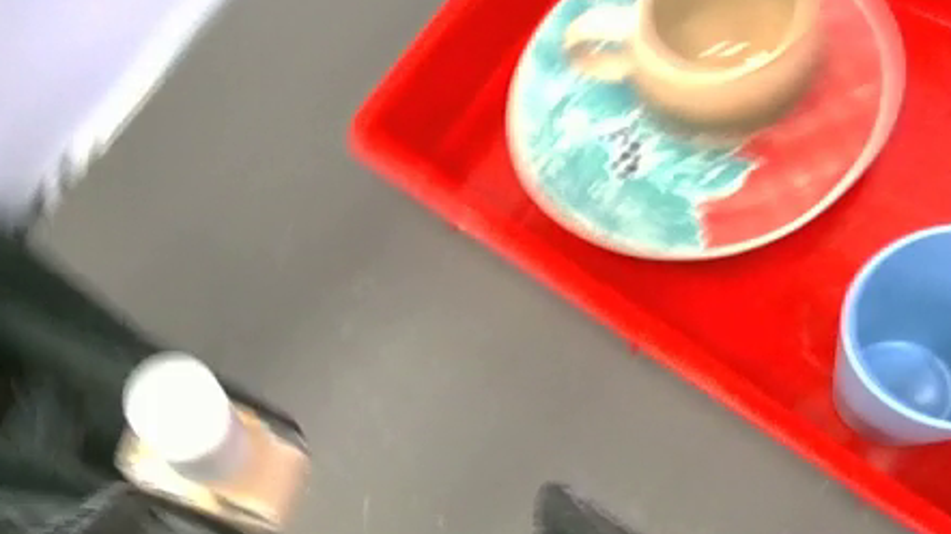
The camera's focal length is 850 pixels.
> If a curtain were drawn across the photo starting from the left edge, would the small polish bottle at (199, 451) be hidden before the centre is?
yes
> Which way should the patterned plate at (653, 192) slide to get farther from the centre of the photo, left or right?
right
